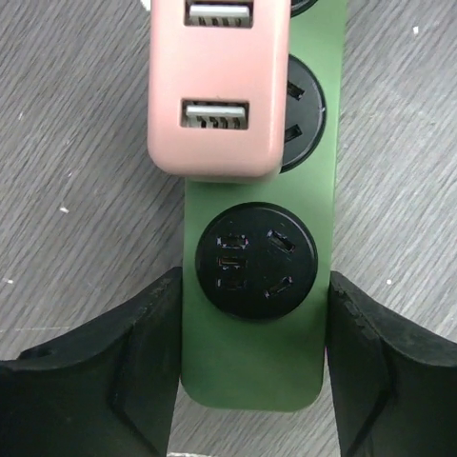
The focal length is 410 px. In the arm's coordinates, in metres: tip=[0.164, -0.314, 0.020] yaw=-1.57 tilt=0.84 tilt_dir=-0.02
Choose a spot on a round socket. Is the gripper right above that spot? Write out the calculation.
Round socket: at (256, 251)
Spot straight below the gripper: (253, 280)
Gap right in the picture ≈ 0.000 m
Gap up in the picture ≈ 0.012 m
Picture right, in the arm's axes = (cos(yaw), sin(yaw)) = (cos(-1.57), sin(-1.57)) = (0.001, -1.000)
Picture up, in the arm's axes = (-sin(yaw), cos(yaw)) = (1.000, 0.001)
Move = gap right × picture right + gap up × picture up = 0.000 × (0.001, -1.000) + 0.012 × (1.000, 0.001) = (0.012, 0.000) m
New position = tip + move = (0.164, -0.314) + (0.012, 0.000) = (0.176, -0.314) m
Distance to move = √(0.012² + 0.000²) = 0.012 m
Lined up (within 0.02 m)? 0.012 < 0.02, so yes
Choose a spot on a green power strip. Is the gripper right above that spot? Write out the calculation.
Green power strip: at (253, 362)
Spot straight below the gripper: (253, 280)
Gap right in the picture ≈ -0.001 m
Gap up in the picture ≈ -0.023 m
Picture right, in the arm's axes = (cos(yaw), sin(yaw)) = (cos(-1.57), sin(-1.57)) = (0.001, -1.000)
Picture up, in the arm's axes = (-sin(yaw), cos(yaw)) = (1.000, 0.001)
Move = gap right × picture right + gap up × picture up = -0.001 × (0.001, -1.000) + (-0.023) × (1.000, 0.001) = (-0.023, 0.001) m
New position = tip + move = (0.164, -0.314) + (-0.023, 0.001) = (0.141, -0.313) m
Distance to move = √((-0.023)² + 0.001²) = 0.023 m
Lined up (within 0.02 m)? 0.023 ≥ 0.02, so no
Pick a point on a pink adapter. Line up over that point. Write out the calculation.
Pink adapter: at (220, 38)
Spot straight below the gripper: (253, 280)
Gap right in the picture ≈ -0.007 m
Gap up in the picture ≈ 0.055 m
Picture right, in the arm's axes = (cos(yaw), sin(yaw)) = (cos(-1.57), sin(-1.57)) = (0.001, -1.000)
Picture up, in the arm's axes = (-sin(yaw), cos(yaw)) = (1.000, 0.001)
Move = gap right × picture right + gap up × picture up = -0.007 × (0.001, -1.000) + 0.055 × (1.000, 0.001) = (0.055, 0.007) m
New position = tip + move = (0.164, -0.314) + (0.055, 0.007) = (0.219, -0.307) m
Distance to move = √(0.055² + 0.007²) = 0.055 m
Lined up to begin with (within 0.02 m)? 0.055 ≥ 0.02, so no
